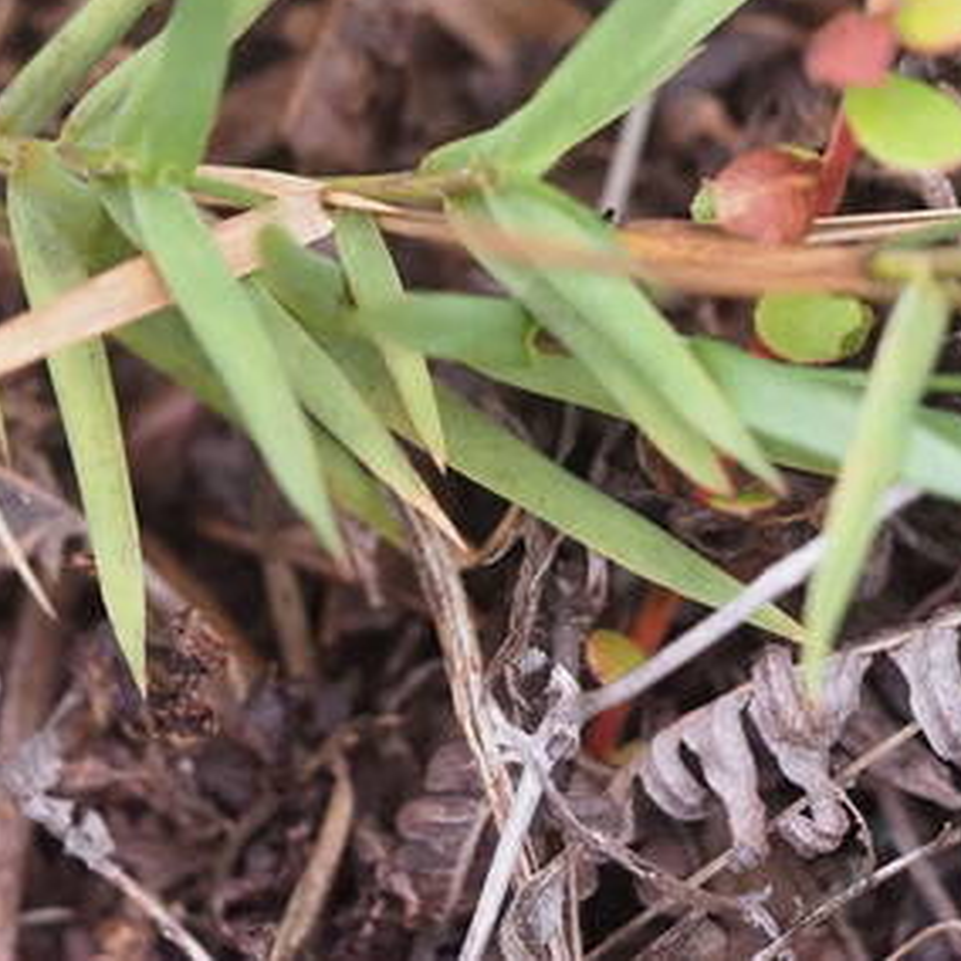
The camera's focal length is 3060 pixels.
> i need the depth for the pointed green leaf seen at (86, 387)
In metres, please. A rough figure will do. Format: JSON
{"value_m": 0.19}
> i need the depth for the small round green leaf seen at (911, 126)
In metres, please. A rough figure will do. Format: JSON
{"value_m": 0.17}
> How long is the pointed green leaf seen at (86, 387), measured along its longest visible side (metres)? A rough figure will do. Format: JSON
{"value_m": 0.03}
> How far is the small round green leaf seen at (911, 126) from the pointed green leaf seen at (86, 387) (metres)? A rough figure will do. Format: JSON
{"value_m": 0.05}
